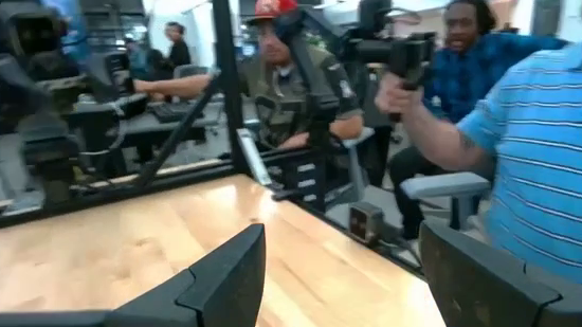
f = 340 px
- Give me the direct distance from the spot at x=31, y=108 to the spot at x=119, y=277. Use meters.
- 0.22 m.
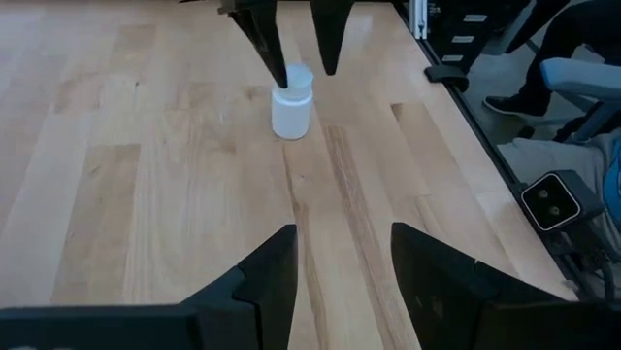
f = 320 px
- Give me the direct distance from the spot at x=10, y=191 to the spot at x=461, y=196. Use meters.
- 0.42 m.
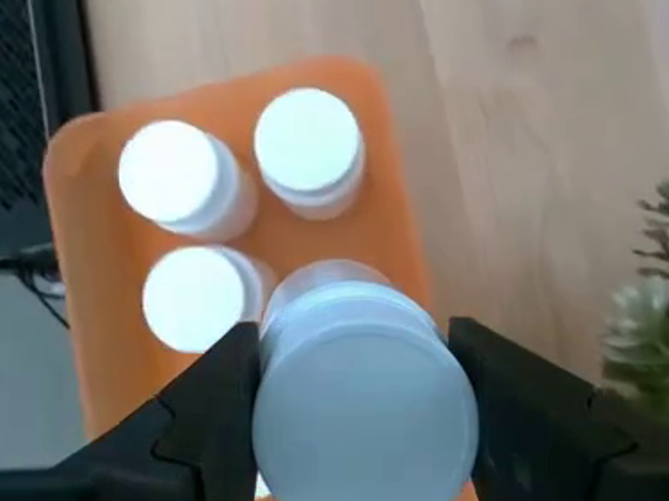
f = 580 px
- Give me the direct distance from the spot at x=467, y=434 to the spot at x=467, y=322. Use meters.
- 0.02 m.
